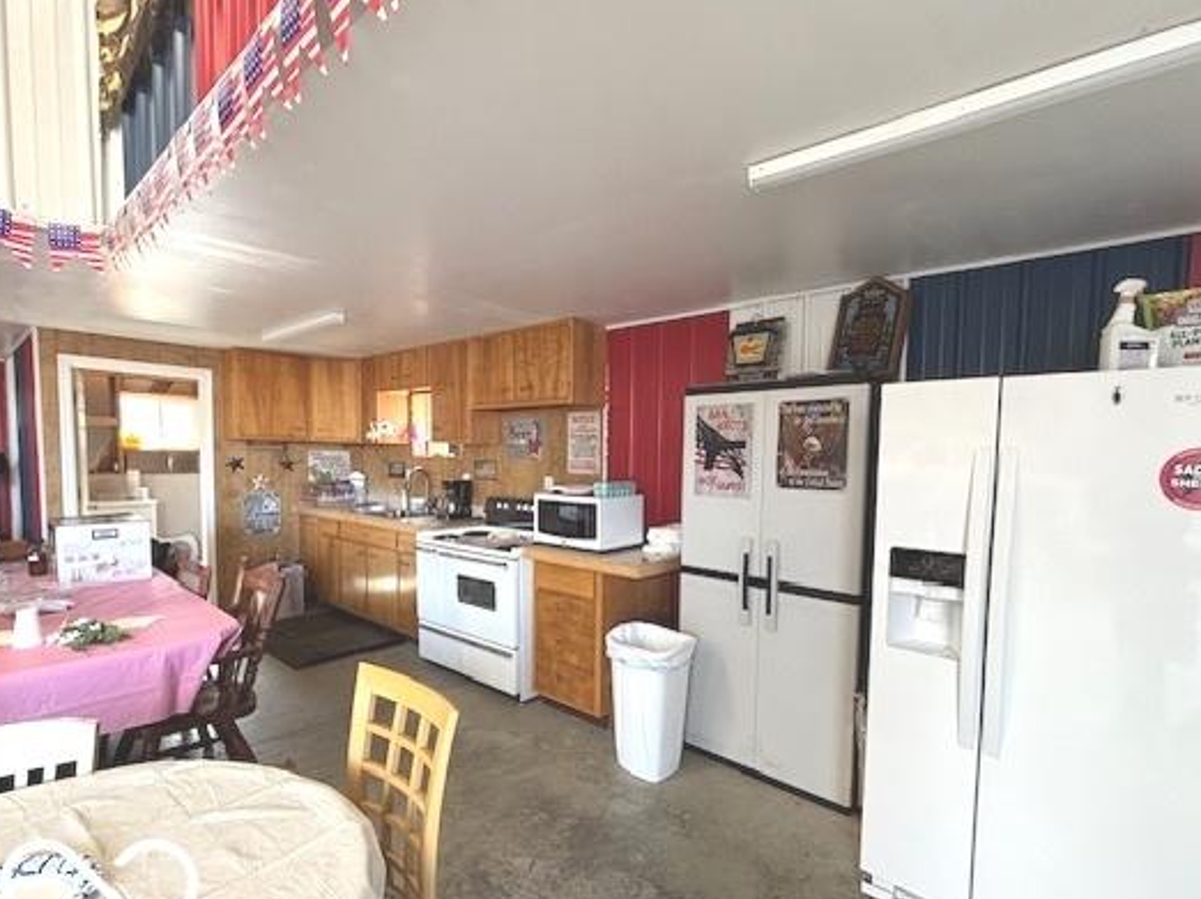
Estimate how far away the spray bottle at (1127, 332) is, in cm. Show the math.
Edge pixels: (1128, 278), (1128, 370)
True span ≈ 25.9 cm
Span in the image = 370 - 278 = 92 px
Focal length ≈ 610 px
Depth = focal length * true span / span in the image = 610 * 25.9 / 92 = 171.7 cm
